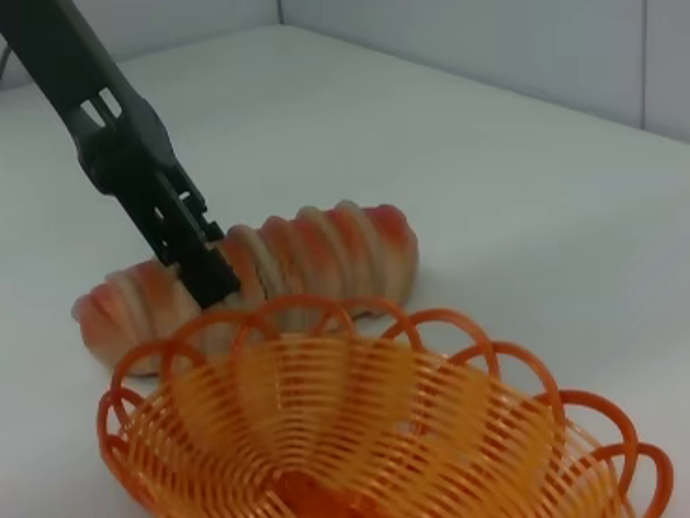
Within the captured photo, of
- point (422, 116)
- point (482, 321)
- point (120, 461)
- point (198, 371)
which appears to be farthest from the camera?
point (422, 116)

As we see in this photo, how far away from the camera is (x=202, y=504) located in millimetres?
355

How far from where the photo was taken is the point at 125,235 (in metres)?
0.584

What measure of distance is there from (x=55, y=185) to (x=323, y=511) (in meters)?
0.371

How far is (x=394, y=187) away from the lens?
2.001 feet

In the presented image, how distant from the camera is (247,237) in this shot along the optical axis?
455 mm

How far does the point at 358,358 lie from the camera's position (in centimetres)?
39.9

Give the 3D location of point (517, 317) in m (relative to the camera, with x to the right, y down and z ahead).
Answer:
(0.070, 0.024, 0.468)

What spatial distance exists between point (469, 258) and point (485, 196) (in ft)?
0.232

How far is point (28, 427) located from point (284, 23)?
609 mm

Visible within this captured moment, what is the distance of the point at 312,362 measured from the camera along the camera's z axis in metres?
0.400

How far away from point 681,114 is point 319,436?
0.339 metres

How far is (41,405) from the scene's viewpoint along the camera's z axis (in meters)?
0.440

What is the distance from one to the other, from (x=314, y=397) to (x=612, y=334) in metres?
0.129

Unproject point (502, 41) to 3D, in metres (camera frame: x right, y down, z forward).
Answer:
(0.102, -0.141, 0.734)

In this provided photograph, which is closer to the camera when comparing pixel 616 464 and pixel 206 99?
pixel 616 464

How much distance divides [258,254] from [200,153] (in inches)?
10.11

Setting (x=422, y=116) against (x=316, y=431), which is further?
(x=422, y=116)

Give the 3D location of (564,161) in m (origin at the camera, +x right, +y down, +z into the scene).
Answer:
(0.118, -0.053, 0.620)

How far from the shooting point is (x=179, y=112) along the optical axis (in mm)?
771

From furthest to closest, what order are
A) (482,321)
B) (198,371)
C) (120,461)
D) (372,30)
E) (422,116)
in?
(372,30) > (422,116) > (482,321) > (198,371) > (120,461)

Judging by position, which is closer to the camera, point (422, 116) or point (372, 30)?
point (422, 116)

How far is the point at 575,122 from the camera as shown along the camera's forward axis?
2.212 feet
